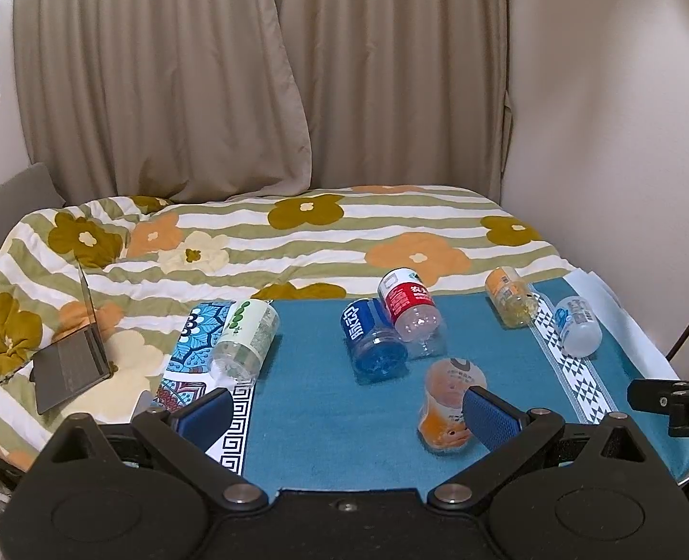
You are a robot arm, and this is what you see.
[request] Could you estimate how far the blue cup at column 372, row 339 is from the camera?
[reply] approximately 38.8 cm
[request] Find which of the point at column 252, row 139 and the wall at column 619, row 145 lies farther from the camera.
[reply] the point at column 252, row 139
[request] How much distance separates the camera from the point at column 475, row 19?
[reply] approximately 112.4 cm
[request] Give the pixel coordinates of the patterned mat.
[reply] column 188, row 360
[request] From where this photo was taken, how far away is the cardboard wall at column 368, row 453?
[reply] I don't see a cardboard wall.
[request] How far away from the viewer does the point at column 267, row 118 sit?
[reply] approximately 128.7 cm
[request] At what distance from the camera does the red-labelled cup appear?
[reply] approximately 43.9 cm
